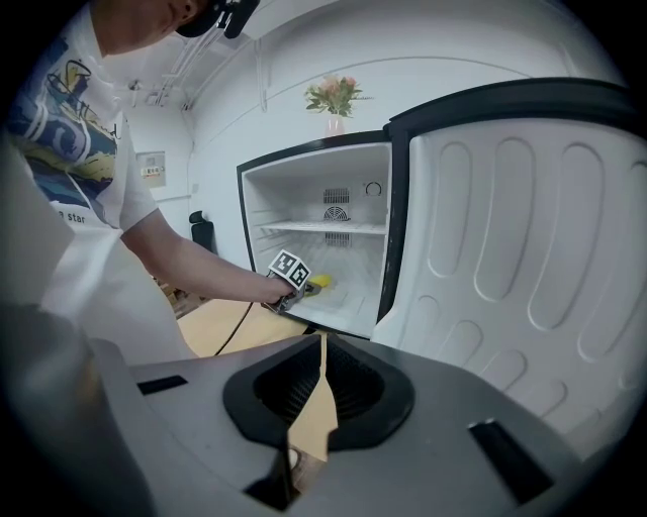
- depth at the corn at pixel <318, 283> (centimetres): 51.9
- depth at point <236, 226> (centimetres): 161.0
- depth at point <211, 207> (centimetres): 174.0
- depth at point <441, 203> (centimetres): 13.2
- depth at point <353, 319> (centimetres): 40.4
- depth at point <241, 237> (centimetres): 162.6
